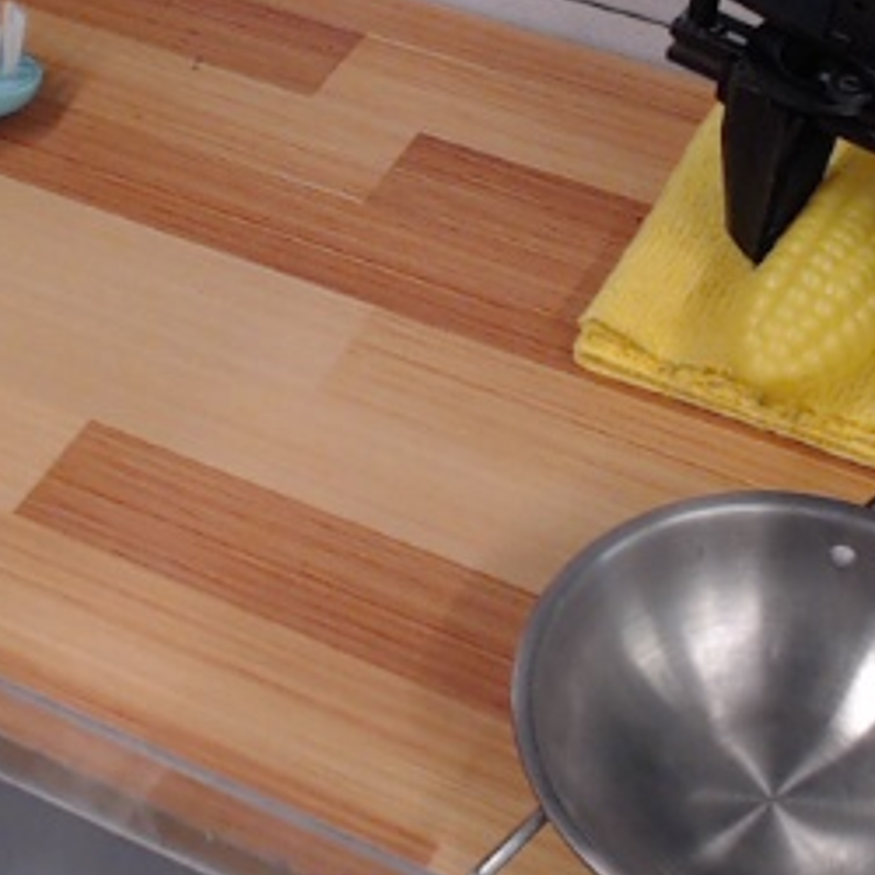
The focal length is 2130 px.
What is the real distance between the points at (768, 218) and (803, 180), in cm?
1.5
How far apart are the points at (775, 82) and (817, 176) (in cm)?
4.6
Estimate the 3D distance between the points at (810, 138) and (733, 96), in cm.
2.7
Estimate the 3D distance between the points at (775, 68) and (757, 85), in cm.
0.5
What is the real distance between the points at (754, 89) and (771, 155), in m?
0.02
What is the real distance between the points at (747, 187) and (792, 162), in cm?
1.1
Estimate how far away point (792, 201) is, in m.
0.47
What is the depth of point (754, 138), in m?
0.44
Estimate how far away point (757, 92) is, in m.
0.43
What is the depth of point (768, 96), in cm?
43.3
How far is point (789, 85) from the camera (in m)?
0.44
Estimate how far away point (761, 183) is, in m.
0.45
